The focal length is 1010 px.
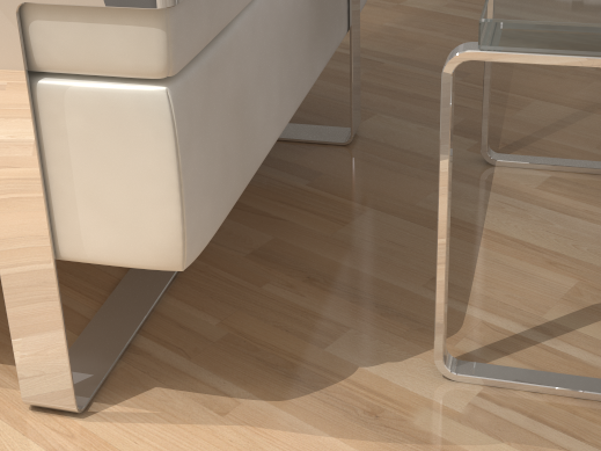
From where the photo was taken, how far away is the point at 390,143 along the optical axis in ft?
5.30

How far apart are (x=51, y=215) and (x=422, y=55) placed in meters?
1.17

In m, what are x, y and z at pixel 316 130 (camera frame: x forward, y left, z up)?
(1.66, -0.03, 0.16)

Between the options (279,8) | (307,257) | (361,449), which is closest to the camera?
(361,449)

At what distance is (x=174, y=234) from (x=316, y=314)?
0.33 metres

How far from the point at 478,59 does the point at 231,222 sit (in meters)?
0.58

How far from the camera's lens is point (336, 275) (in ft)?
4.20

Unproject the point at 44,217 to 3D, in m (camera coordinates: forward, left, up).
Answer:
(0.94, 0.24, 0.01)

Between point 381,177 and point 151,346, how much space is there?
1.63 ft

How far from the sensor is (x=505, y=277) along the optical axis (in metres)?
1.27

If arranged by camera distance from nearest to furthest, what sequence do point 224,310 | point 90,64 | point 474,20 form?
point 90,64, point 224,310, point 474,20

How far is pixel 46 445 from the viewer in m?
1.03

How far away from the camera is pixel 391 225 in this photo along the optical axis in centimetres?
139

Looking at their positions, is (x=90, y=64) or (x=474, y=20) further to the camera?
(x=474, y=20)

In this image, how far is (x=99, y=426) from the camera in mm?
1049

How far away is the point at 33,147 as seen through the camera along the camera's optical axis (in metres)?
0.90

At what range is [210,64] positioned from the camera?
0.93 metres

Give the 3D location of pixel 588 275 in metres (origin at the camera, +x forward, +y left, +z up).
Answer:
(1.26, -0.35, -0.06)

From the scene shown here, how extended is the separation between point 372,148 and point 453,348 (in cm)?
52

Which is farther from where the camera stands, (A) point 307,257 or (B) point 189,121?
(A) point 307,257

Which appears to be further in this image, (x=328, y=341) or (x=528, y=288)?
(x=528, y=288)

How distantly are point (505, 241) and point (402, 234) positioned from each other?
13cm

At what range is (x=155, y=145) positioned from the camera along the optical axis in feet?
2.88
